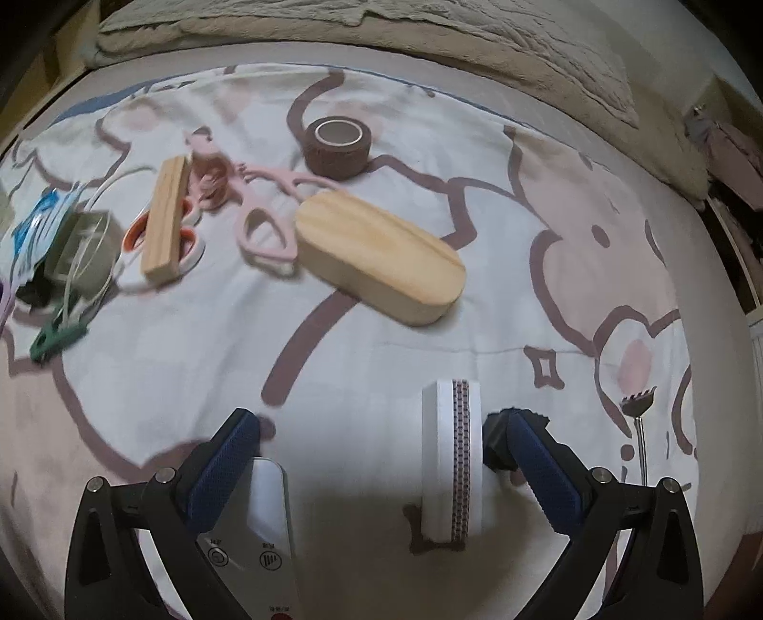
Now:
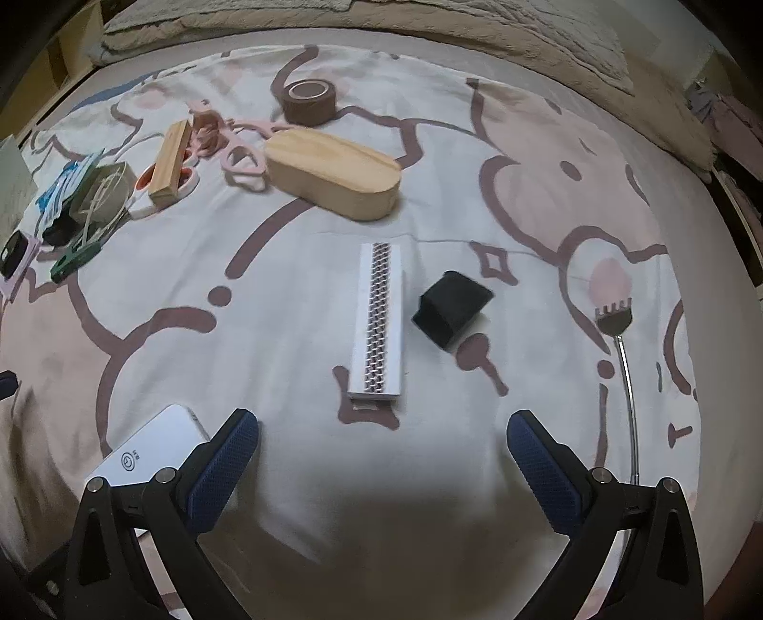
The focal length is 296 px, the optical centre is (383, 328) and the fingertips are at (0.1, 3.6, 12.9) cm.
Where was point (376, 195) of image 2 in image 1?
[442, 305]
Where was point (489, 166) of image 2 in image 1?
[538, 246]
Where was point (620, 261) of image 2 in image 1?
[644, 339]
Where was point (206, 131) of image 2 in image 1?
[211, 180]
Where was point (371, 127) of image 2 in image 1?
[414, 189]
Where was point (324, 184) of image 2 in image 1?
[377, 285]
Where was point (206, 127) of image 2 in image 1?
[211, 173]
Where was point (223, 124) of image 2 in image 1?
[232, 171]
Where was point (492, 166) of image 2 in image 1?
[540, 245]
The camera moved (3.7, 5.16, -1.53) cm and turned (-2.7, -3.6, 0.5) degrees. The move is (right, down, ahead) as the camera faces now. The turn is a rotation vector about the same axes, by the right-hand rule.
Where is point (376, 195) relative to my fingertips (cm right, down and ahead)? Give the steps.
Same point in image 1: (442, 305)
Lens distortion: too large to triangulate
Depth ≈ 13.9 cm
Right of the camera ≈ -0.3 cm
Down from the camera ≈ -6.8 cm
Offset = (right, down, depth) - fingertips = (-0.3, -6.8, 13.9) - (0.1, 3.6, 12.9) = (-0.4, -10.4, 1.0) cm
If I closed now, would that point be between the fingertips? no
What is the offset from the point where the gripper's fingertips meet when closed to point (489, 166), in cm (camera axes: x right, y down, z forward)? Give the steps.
Same point in image 1: (538, 246)
Lens distortion: large, but it mostly cancels out here
Corrected for the turn = (538, 246) rotated by (2.7, 3.6, -0.5) degrees = (564, 226)
Parallax in x = 564 - 489 = 75 px
Pixels from centre = 564 - 383 = 181 px
Depth = (focal length · move right - pixels from centre · move ahead) / parallax = (296 · 3.7 - 181 · (-1.53)) / 75 = (1095.2 - (-276.93)) / 75 = 1372.13 / 75 = 18.3 cm
Right of the camera ≈ 7.8 cm
Down from the camera ≈ -11.9 cm
Offset = (right, down, depth) - fingertips = (7.8, -11.9, 18.3) - (0.1, 3.6, 12.9) = (7.7, -15.5, 5.4) cm
If I closed now, would that point be between the fingertips? no
